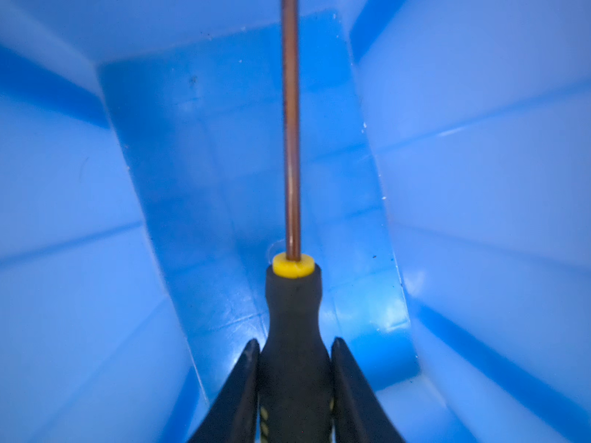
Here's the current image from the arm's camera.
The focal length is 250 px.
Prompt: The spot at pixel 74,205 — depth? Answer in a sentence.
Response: The camera is separated from the spot at pixel 74,205 by 8.6 centimetres.

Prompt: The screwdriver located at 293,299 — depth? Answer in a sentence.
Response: The camera is separated from the screwdriver located at 293,299 by 7.6 centimetres.

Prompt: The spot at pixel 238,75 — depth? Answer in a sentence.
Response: The camera is separated from the spot at pixel 238,75 by 12.6 centimetres.

